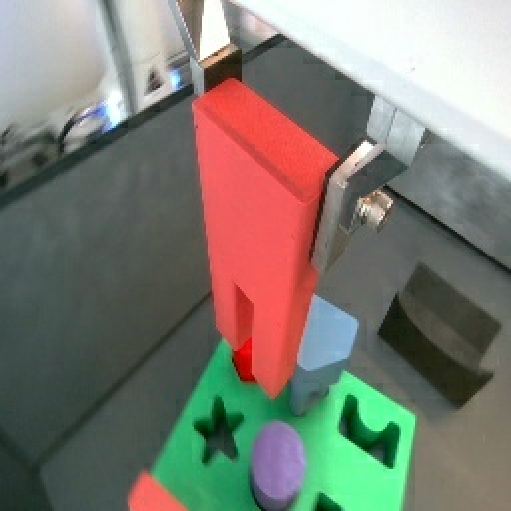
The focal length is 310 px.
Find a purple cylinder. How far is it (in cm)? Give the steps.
Position in the image: (278, 466)
Opposite edges: (250, 465), (304, 465)
Apparent size = 304 − 250 = 54 px
True size ≈ 4.8 cm
Depth = focal length × true size ÷ apparent size = 310 × 4.8 ÷ 54 = 27.6 cm
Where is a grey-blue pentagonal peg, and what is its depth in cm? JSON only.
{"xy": [326, 342], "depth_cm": 28.1}
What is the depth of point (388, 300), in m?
0.483
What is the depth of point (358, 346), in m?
0.445
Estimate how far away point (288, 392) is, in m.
0.358
